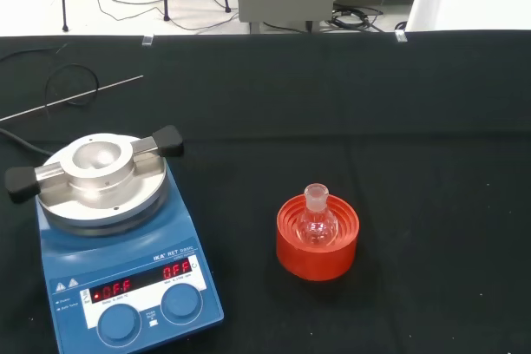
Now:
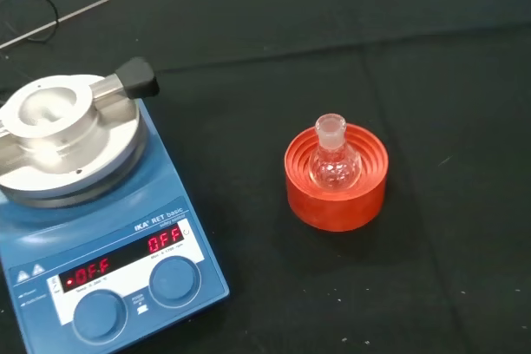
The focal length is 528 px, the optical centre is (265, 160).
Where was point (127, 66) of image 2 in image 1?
[160, 131]
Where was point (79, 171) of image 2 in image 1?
[116, 208]
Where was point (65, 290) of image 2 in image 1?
[93, 301]
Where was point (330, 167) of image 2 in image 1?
[313, 227]
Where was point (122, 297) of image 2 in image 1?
[139, 311]
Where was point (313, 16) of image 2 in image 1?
[308, 108]
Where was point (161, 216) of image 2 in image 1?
[175, 251]
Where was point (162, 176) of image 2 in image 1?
[178, 220]
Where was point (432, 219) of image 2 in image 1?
[391, 277]
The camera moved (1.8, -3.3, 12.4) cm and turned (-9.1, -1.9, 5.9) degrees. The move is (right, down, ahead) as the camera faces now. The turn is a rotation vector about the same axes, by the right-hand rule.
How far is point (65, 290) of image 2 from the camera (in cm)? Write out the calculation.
In image 1: (93, 301)
Lens distortion: small
Corrected for the turn = (93, 301) rotated by (9.1, 1.9, -5.9) degrees = (128, 229)
Shift in x = 128 - 65 = 63 px
Pixels from centre = 128 - 265 = -137 px
Depth = (focal length × move right - pixels from centre × move ahead) / shift = (528 × 1.8 - (-137) × 12.4) / 63 = (950.4 - (-1698.8)) / 63 = 2649.2 / 63 = 42.1 cm
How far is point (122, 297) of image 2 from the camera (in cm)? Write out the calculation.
In image 1: (139, 311)
Lens distortion: small
Corrected for the turn = (139, 311) rotated by (9.1, 1.9, -5.9) degrees = (173, 234)
Shift in y = 234 - 297 = -63 px
Pixels from centre = 234 - 160 = 74 px
Depth = (focal length × move down - pixels from centre × move ahead) / shift = (528 × (-3.3) - 74 × 12.4) / (-63) = (-1742.4 - 917.6) / (-63) = -2660 / (-63) = 42.2 cm
